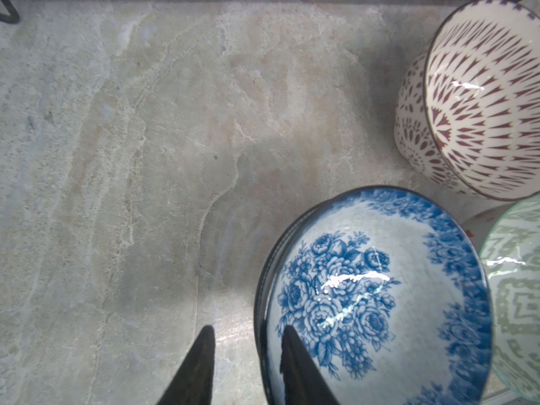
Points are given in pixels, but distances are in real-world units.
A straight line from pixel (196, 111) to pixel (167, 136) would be 27 mm long.
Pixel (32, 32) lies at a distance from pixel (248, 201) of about 177 mm.
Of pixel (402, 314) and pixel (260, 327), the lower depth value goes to pixel (260, 327).
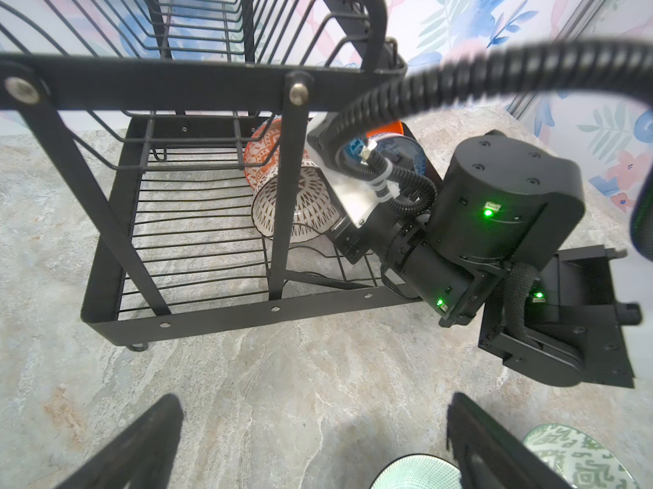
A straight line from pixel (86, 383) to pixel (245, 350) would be 144 mm long.
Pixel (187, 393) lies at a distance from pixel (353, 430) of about 163 mm.
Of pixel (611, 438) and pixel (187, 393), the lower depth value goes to pixel (187, 393).
